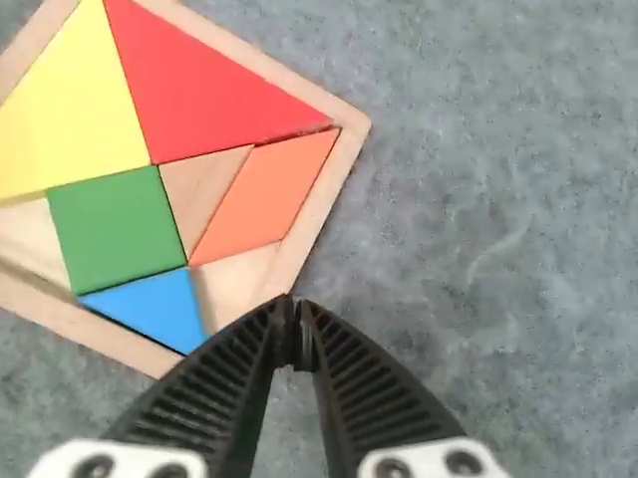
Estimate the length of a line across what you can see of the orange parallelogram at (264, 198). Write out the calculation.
Actual size: about 2.5 cm
Endpoints: (233, 180), (295, 216)
Size in pixels = sqrt((295 - 233)^2 + (216 - 180)^2) = 72 px
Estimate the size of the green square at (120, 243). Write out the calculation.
Actual size: about 3.6 cm
Endpoints: (102, 178), (131, 280)
Size in pixels = sqrt((131 - 102)^2 + (280 - 178)^2) = 106 px
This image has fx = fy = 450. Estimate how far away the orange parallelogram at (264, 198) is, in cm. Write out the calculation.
Distance from the camera = focal length * actual size / size in pixels = 450 * 2.5 / 72 = 15.6 cm
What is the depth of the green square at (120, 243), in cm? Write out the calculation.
Distance from the camera = focal length * actual size / size in pixels = 450 * 3.6 / 106 = 15.3 cm
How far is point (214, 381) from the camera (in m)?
0.093
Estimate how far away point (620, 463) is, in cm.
18.9
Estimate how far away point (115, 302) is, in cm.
14.7
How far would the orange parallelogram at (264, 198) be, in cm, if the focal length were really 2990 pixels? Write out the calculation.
Distance from the camera = focal length * actual size / size in pixels = 2990 * 2.5 / 72 = 103.8 cm
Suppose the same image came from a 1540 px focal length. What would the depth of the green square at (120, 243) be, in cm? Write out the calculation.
Distance from the camera = focal length * actual size / size in pixels = 1540 * 3.6 / 106 = 52.3 cm
